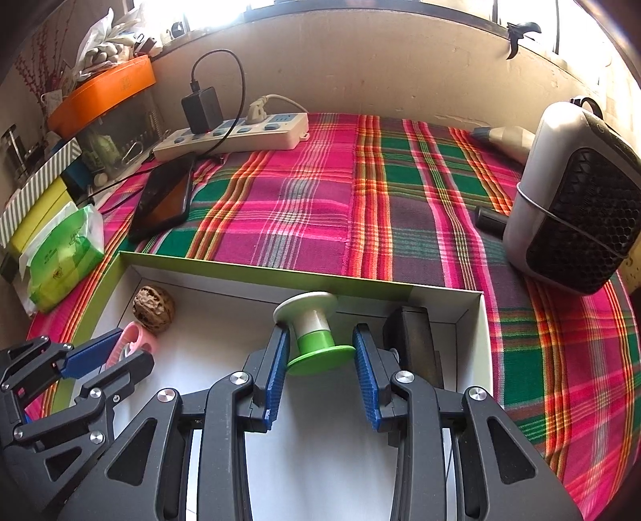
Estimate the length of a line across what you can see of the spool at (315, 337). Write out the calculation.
Physical span ≈ 3.7 cm
Edge pixels: (303, 293), (324, 370)
Span in the image = √((324 - 303)² + (370 - 293)²) = 80 px
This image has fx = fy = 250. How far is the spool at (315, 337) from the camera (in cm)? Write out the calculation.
Depth = focal length · physical span / span in the image = 250 · 3.7 / 80 = 11.6 cm
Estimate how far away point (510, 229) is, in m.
0.14
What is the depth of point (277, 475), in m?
0.09
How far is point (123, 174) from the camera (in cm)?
33.5
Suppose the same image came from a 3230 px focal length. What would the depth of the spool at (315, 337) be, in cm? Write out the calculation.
Depth = focal length · physical span / span in the image = 3230 · 3.7 / 80 = 149.4 cm
